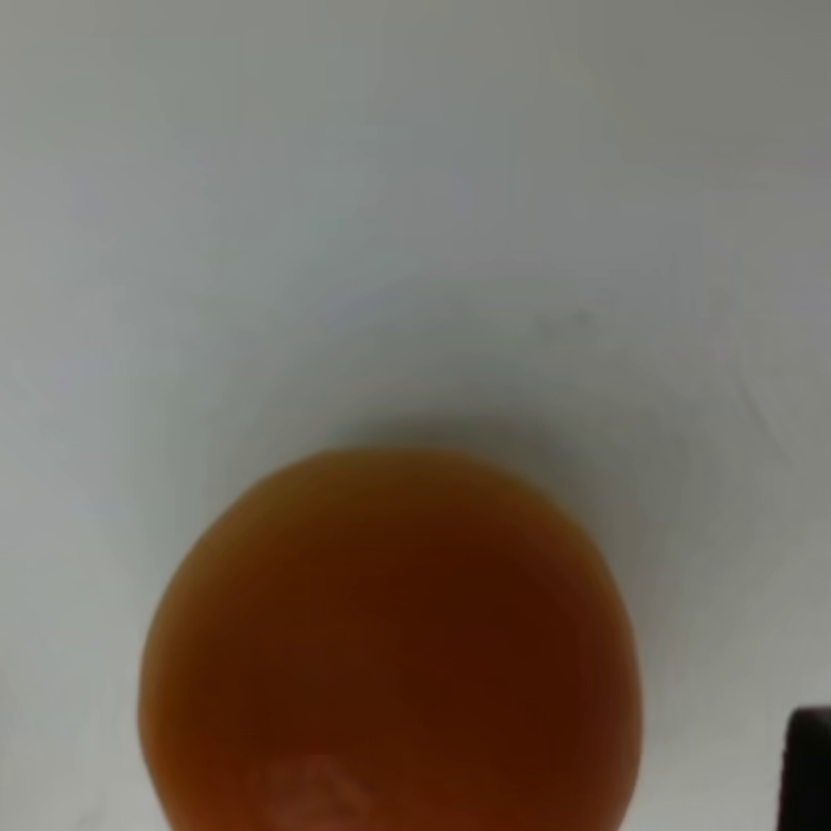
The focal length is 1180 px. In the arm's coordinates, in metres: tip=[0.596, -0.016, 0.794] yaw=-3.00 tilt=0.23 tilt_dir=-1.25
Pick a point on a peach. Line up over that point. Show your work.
Peach: at (389, 688)
Where the gripper would land: (371, 709)
Gap right in the image ≈ 0.002 m
Gap up in the image ≈ 0.003 m
Image right, in the arm's axes = (cos(yaw), sin(yaw)) = (cos(-3.00), sin(-3.00)) = (-0.990, -0.141)
Image up, in the arm's axes = (-sin(yaw), cos(yaw)) = (0.141, -0.990)
Move = gap right · image right + gap up · image up = 0.002 · (-0.990, -0.141) + 0.003 · (0.141, -0.990) = (-0.002, -0.003) m
Target = tip + move = (0.596, -0.016) + (-0.002, -0.003) = (0.594, -0.019) m
Length of the move = √((-0.002)² + (-0.003)²) = 0.004 m
Lined up to begin with (within 0.02 m)? 0.004 < 0.02, so yes
